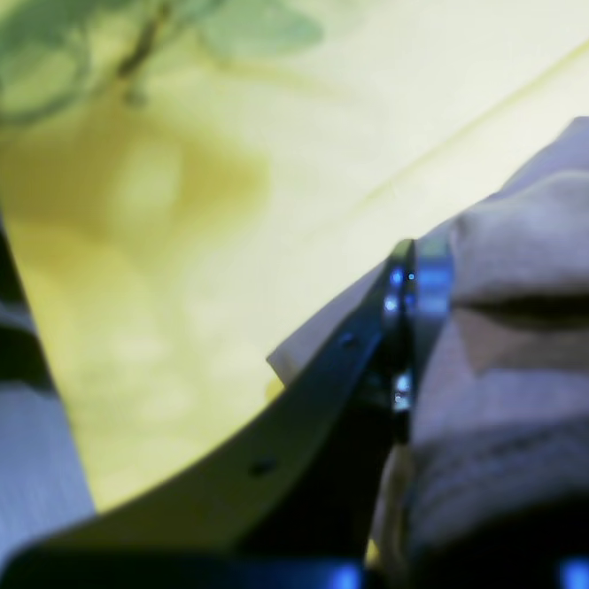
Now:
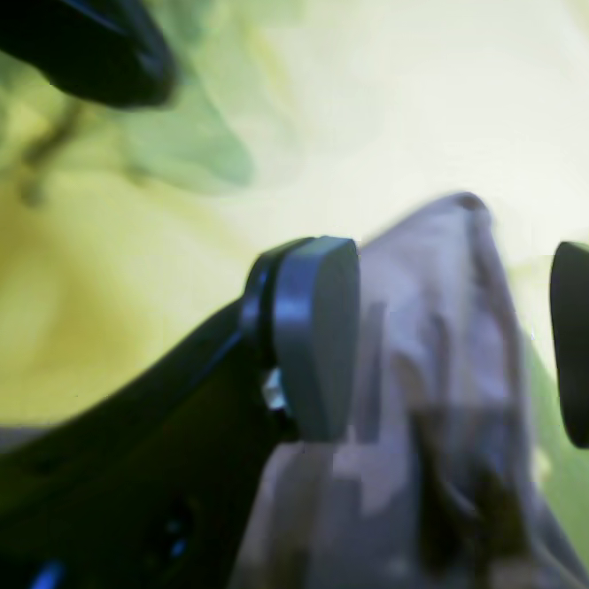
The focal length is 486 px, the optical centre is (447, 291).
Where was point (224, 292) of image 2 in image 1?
[326, 124]
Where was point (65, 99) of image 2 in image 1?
[139, 24]
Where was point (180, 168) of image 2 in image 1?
[258, 47]
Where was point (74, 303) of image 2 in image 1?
[192, 167]
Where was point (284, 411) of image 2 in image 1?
on the gripper
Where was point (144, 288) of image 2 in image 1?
[253, 139]
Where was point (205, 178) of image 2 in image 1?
[282, 48]
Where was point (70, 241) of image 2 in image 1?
[175, 123]
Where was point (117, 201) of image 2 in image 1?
[209, 84]
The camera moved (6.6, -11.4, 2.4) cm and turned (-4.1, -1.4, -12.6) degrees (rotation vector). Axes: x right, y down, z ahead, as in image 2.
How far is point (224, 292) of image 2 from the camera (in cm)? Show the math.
Match in image 1: (326, 124)
Lens distortion: small
Without the rotation = (326, 124) rotated by (4.1, 1.4, 12.6) degrees = (379, 63)
Disparity in y = 63 - 292 = -229 px
Pixels from centre = 63 - 291 = -228 px
Depth = (focal length * move down - pixels from centre * move ahead) / disparity = (486 * (-11.4) - (-228) * 2.4) / (-229) = (-5540.4 - (-547.2)) / (-229) = -4993.2 / (-229) = 21.8 cm
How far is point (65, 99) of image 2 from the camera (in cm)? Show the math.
Match in image 1: (139, 24)
Lens distortion: small
Without the rotation = (139, 24) rotated by (4.1, 1.4, 12.6) degrees = (212, -82)
Disparity in y = -82 - 99 = -181 px
Pixels from centre = -82 - 291 = -373 px
Depth = (focal length * move down - pixels from centre * move ahead) / disparity = (486 * (-11.4) - (-373) * 2.4) / (-181) = (-5540.4 - (-895.2)) / (-181) = -4645.2 / (-181) = 25.7 cm
